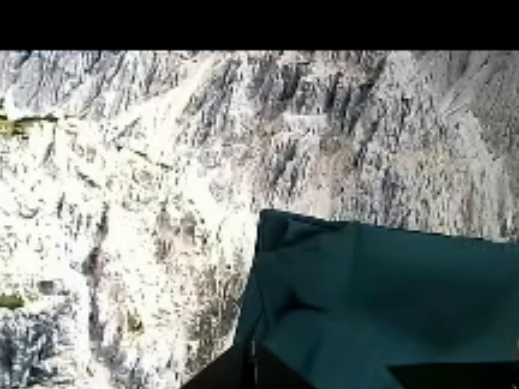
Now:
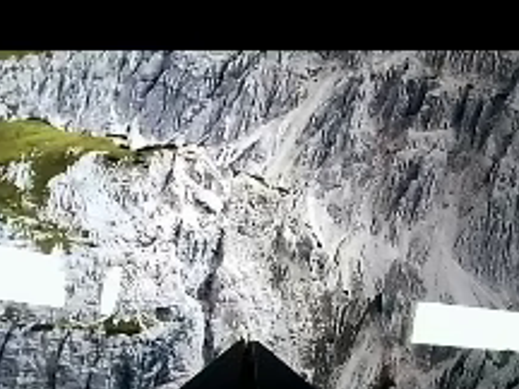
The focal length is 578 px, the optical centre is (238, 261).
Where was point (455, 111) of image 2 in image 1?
[327, 97]
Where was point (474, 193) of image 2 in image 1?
[344, 175]
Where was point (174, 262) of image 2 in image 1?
[57, 236]
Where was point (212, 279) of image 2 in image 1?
[97, 253]
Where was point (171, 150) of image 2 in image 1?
[51, 122]
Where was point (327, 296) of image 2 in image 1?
[211, 270]
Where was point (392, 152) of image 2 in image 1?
[270, 134]
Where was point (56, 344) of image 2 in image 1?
out of view
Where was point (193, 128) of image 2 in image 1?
[71, 102]
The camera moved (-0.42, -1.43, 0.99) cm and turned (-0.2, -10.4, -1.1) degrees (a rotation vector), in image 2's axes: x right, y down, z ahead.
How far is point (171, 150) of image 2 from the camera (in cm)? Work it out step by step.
In image 1: (51, 122)
Lens distortion: small
With the camera's turn undone = (51, 122) rotated by (0.2, 10.4, 1.1) degrees = (164, 123)
Parallax in y = 123 − 150 = -27 px
Pixels from centre = 123 − 261 = -138 px
Depth = (focal length × move down − pixels from centre × move ahead) ÷ parallax = (578 × (-1.43) − (-138) × 0.99) ÷ (-27) = (-826.54 − (-136.62)) ÷ (-27) = -689.92 ÷ (-27) = 25.6 cm
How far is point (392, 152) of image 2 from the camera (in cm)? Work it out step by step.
In image 1: (270, 134)
Lens distortion: small
With the camera's turn undone = (270, 134) rotated by (0.2, 10.4, 1.1) degrees = (380, 130)
Parallax in y = 130 − 152 = -22 px
Pixels from centre = 130 − 261 = -131 px
Depth = (focal length × move down − pixels from centre × move ahead) ÷ parallax = (578 × (-1.43) − (-131) × 0.99) ÷ (-22) = (-826.54 − (-129.69)) ÷ (-22) = -696.85 ÷ (-22) = 31.7 cm
